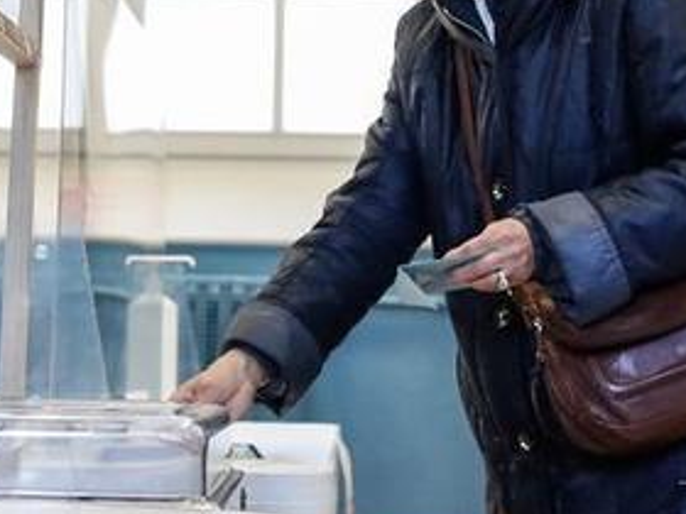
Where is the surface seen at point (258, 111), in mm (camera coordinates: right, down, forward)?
(-199, -342, 4341)

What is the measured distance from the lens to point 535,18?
1491mm

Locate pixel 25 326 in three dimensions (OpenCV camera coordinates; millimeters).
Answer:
(-259, 57, 1501)

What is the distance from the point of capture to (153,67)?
385 cm

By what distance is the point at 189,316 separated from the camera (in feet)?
12.6

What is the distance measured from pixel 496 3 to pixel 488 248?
25 centimetres

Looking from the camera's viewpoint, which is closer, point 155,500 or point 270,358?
point 155,500

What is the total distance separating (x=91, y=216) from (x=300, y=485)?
76 cm

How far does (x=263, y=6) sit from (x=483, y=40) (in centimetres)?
290

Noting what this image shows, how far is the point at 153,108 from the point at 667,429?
2.26 metres

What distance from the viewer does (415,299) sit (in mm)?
3901

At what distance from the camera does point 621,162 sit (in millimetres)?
1496

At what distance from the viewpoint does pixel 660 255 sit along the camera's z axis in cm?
140

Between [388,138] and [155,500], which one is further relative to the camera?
[388,138]

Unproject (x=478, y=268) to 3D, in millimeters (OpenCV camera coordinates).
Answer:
(99, 8, 1365)

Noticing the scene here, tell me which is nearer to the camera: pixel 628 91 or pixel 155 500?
pixel 155 500

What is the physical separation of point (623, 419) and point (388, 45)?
120 inches

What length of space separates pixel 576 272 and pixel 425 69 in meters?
0.31

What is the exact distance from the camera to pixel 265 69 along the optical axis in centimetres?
435

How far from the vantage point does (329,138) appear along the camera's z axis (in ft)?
14.0

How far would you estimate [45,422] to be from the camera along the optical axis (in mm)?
1159
